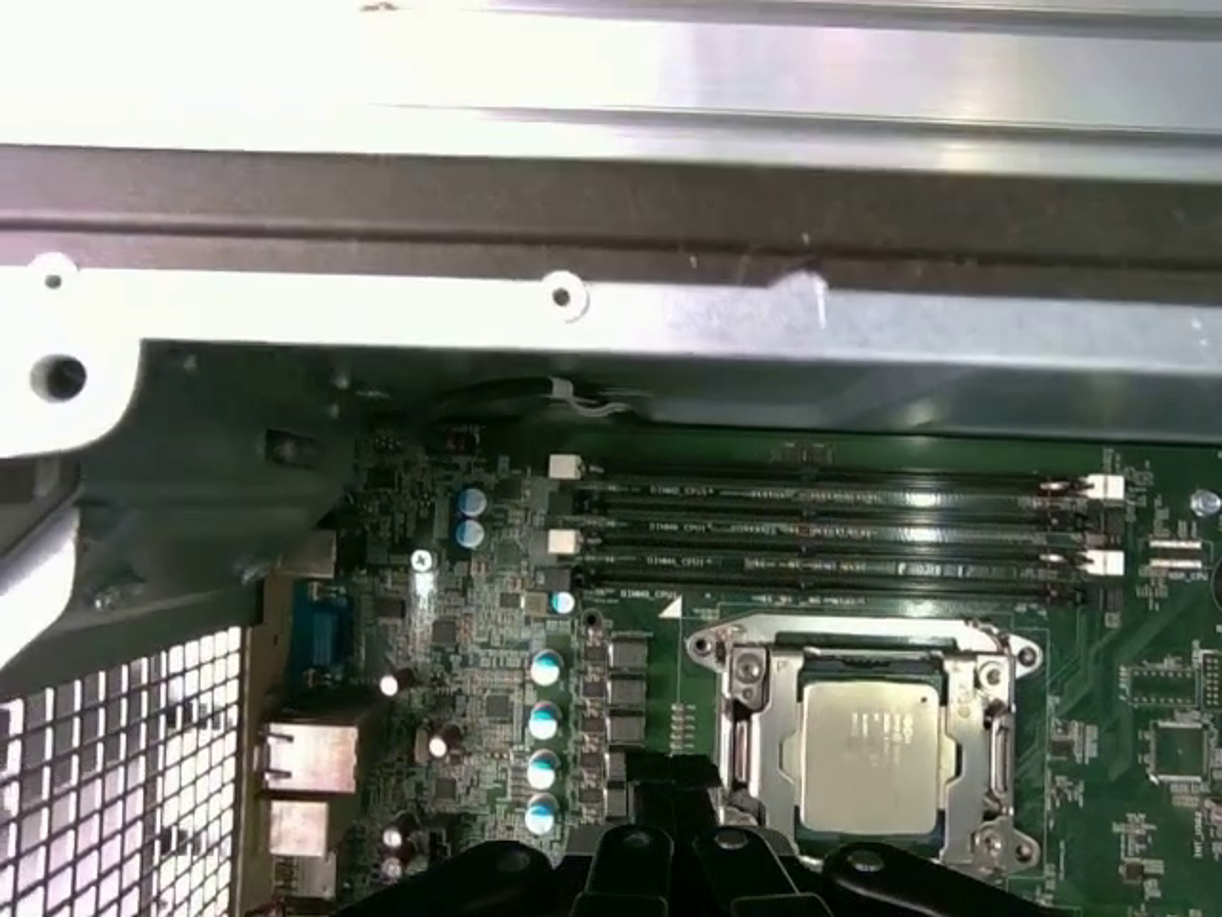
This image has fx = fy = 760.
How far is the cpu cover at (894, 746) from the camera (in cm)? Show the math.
Physical size ≈ 8.4 cm
Edges: (718, 742), (1013, 750)
Size in pixels = √((1013 - 718)² + (750 - 742)²) = 295 px
Depth = focal length · physical size / size in pixels = 760 · 8.4 / 295 = 21.6 cm
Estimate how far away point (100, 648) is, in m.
0.130
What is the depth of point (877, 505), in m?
0.218
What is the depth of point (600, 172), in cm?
7.2
